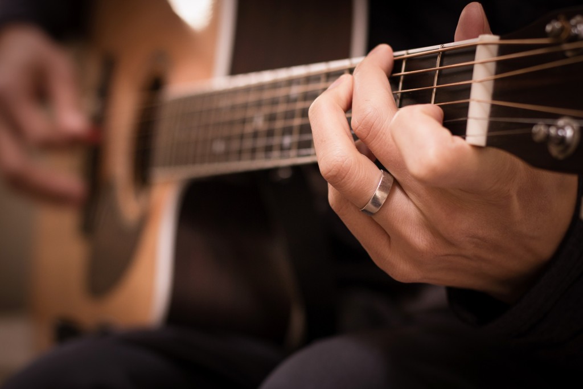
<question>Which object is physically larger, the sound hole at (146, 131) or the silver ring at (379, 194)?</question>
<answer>the sound hole</answer>
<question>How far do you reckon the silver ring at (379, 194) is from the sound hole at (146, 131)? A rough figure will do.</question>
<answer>0.41 m</answer>
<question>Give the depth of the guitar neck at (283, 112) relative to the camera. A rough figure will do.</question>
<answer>0.49 m</answer>
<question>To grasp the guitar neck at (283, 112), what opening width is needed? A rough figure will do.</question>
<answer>0.06 m</answer>
